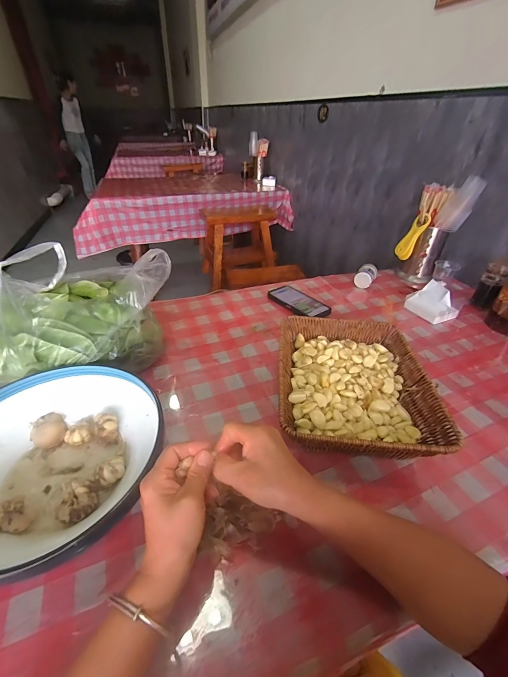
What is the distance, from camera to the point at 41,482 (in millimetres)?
381

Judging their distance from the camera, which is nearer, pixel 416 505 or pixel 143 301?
pixel 416 505

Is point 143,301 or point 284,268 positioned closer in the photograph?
point 143,301

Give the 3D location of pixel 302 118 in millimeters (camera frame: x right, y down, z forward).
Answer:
(261, -1195, 1637)

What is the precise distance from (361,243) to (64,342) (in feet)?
4.156

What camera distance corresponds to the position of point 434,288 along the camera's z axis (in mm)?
767

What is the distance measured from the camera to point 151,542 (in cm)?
27.0

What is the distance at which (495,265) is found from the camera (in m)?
0.760

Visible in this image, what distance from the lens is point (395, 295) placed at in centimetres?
85.7

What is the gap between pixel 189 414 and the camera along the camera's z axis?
1.629 feet

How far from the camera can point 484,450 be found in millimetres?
469

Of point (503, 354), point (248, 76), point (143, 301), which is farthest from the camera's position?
point (248, 76)

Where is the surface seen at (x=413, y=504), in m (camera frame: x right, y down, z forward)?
(0.213, 0.221, 0.401)

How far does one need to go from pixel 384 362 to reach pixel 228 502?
14.36 inches

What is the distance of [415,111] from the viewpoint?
0.982 meters

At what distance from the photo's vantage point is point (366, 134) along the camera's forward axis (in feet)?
4.009

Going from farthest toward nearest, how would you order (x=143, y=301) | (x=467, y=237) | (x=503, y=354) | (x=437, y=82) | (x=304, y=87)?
(x=304, y=87) → (x=437, y=82) → (x=467, y=237) → (x=503, y=354) → (x=143, y=301)

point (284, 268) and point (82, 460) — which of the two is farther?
point (284, 268)

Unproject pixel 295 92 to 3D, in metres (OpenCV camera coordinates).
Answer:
(0.229, -1.362, 1.668)

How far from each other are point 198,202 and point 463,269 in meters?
1.470

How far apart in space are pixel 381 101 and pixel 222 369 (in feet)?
3.948

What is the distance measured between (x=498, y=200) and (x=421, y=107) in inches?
16.13

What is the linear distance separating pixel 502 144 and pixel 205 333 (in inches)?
35.23
